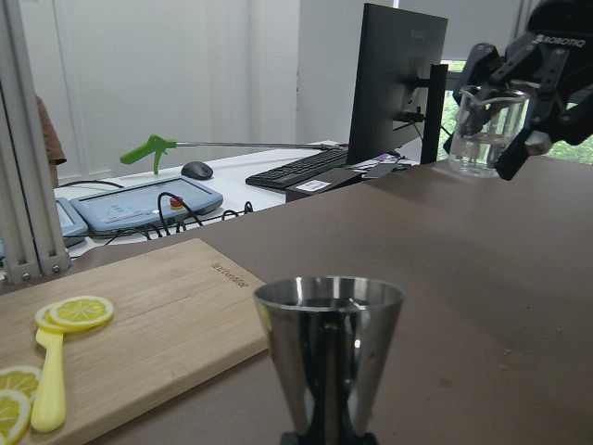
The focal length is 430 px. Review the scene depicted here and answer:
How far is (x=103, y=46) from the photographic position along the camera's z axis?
229.0cm

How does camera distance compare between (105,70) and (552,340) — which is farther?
(105,70)

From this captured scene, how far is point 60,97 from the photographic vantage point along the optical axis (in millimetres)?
2206

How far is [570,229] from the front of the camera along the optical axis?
27.87 inches

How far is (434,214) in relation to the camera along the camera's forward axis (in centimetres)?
75.7

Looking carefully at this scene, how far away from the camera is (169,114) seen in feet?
8.74

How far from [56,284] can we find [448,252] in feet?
1.67

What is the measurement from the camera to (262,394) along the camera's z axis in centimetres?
36.5

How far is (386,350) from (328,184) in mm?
919

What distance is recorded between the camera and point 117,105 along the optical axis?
7.967ft

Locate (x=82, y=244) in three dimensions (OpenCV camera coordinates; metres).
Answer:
(-0.419, 0.038, 0.839)

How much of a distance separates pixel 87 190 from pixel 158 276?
29.24 inches

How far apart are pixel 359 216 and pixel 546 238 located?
0.955ft

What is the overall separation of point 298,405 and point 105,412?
259 millimetres

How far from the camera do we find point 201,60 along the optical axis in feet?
8.89

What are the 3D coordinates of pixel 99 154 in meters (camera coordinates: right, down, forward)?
(-1.118, -0.400, 2.439)

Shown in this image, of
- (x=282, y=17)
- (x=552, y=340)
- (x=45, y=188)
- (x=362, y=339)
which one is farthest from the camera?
(x=282, y=17)

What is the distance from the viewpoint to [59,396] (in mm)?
325

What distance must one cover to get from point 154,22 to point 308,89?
0.95m

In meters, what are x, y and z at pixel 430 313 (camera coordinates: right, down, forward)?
(0.148, 0.099, 0.478)

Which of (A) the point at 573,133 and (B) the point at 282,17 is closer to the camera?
(A) the point at 573,133

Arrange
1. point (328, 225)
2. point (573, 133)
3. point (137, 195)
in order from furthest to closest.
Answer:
point (137, 195) → point (328, 225) → point (573, 133)

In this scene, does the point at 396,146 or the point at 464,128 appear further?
the point at 396,146
